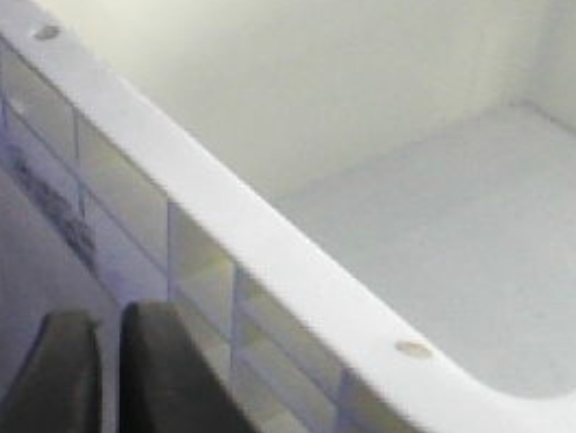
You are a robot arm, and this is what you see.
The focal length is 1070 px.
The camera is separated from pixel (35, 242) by 29 centimeters.
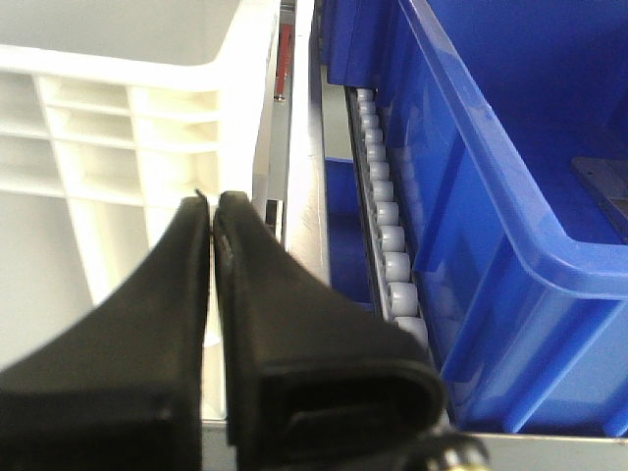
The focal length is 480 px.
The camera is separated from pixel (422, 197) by 40 centimeters.
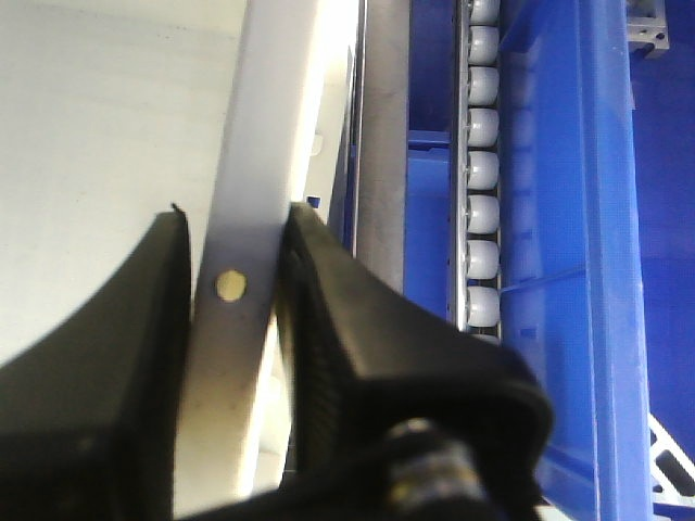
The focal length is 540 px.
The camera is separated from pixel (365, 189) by 35 centimeters.
